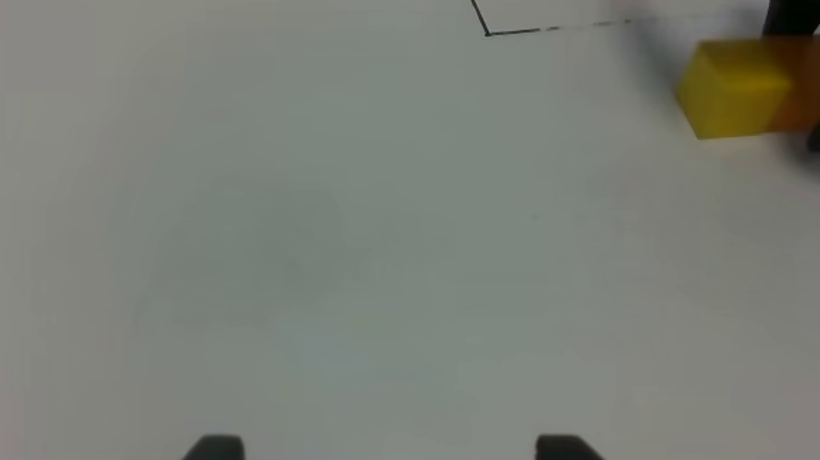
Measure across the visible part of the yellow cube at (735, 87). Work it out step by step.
Actual size ~ 5.2 cm
Opposite edges: (734, 42), (738, 135)
Apparent size = sqrt((738 - 734)**2 + (135 - 42)**2) = 93 px
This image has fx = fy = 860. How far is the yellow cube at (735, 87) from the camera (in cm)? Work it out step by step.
Distance from the camera = focal length * actual size / apparent size = 860 * 5.2 / 93 = 48.1 cm
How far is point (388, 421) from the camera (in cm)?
36.9
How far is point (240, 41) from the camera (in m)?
0.520
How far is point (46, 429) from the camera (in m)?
0.355
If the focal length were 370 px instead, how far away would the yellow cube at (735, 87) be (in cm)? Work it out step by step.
Distance from the camera = focal length * actual size / apparent size = 370 * 5.2 / 93 = 20.7 cm
